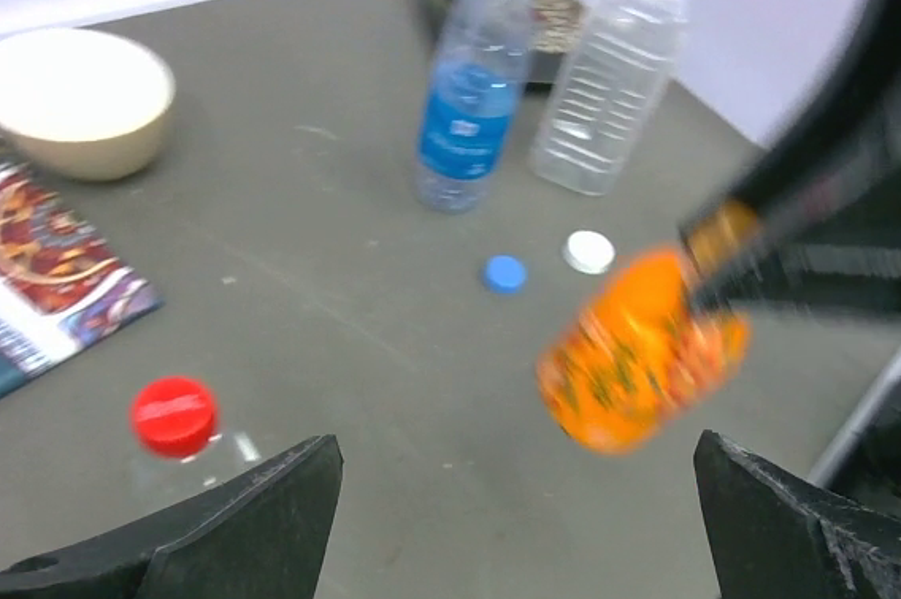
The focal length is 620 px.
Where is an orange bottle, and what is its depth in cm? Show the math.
Pixel: (643, 352)
Edge pixels: (586, 307), (685, 407)
Size in pixels = sqrt((685 - 586)^2 + (407 - 307)^2) = 141 px
Real size: about 6.0 cm
Depth = focal length * real size / size in pixels = 620 * 6.0 / 141 = 26.4 cm
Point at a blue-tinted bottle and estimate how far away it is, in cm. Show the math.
Pixel: (467, 102)
Edge pixels: (429, 87), (516, 106)
Size in pixels = sqrt((516 - 429)^2 + (106 - 87)^2) = 89 px
Real size: about 6.5 cm
Depth = focal length * real size / size in pixels = 620 * 6.5 / 89 = 45.3 cm
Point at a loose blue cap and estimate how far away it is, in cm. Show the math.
Pixel: (505, 274)
Edge pixels: (481, 274), (527, 274)
Size in pixels = 527 - 481 = 46 px
Real size: about 3.9 cm
Depth = focal length * real size / size in pixels = 620 * 3.9 / 46 = 52.6 cm
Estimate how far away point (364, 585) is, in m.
0.37
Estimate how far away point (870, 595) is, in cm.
7.5
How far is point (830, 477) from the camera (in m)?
0.50
